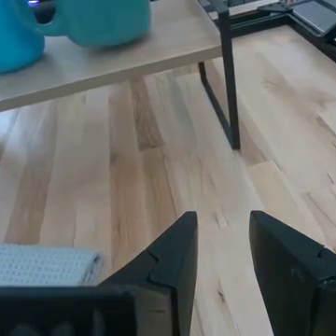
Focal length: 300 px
Q1. What lateral correction lines the TCP up with the teal mug at (104, 22)? Tell me briefly.
A1. Close to 10 cm left.

Q2. Give the along-axis distance from the fingertip plane to the teal mug at (104, 22). Tell me briefly.
A2. Looks like 24 cm.

Q3. In the wrist camera, up or down from the end effector centerline, how far is the teal mug at (104, 22)? Tell me briefly.
A3. Roughly 9 cm up.

